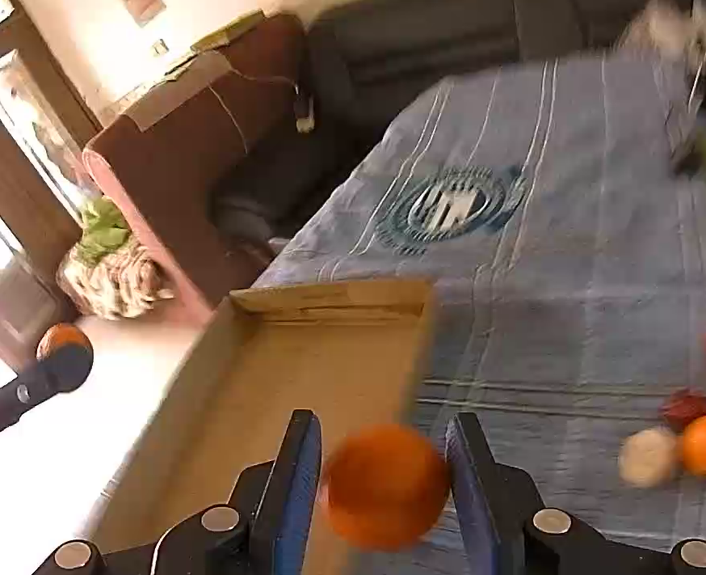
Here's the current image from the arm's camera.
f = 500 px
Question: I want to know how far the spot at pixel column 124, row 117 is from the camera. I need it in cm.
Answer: Maybe 135.7 centimeters.

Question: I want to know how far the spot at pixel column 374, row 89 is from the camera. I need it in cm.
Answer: Maybe 154.8 centimeters.

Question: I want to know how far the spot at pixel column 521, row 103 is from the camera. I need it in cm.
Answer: Maybe 57.3 centimeters.

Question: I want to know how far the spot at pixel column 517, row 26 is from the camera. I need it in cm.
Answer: Maybe 117.3 centimeters.

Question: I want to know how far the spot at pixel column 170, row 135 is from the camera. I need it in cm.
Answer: Maybe 147.6 centimeters.

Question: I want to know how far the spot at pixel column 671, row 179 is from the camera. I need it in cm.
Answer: Maybe 35.4 centimeters.

